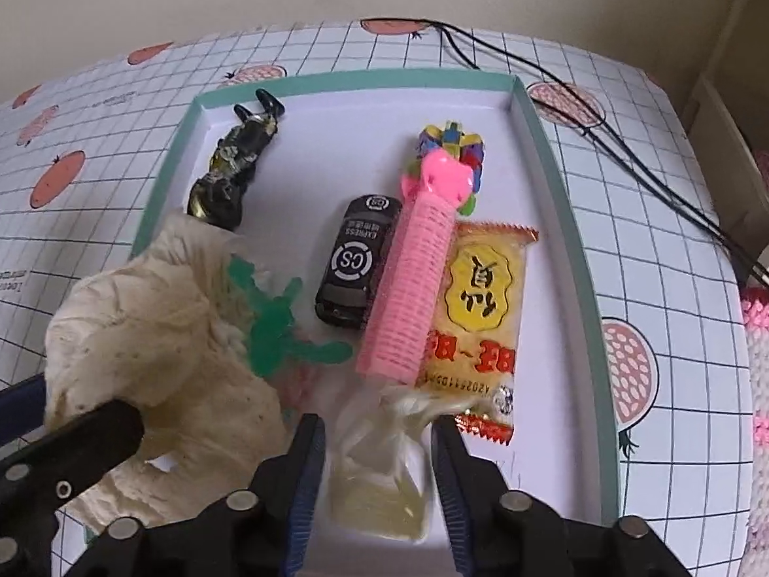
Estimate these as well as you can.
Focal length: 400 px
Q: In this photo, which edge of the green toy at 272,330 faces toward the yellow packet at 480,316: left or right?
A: Right
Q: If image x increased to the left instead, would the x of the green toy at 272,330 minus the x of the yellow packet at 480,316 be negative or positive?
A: Positive
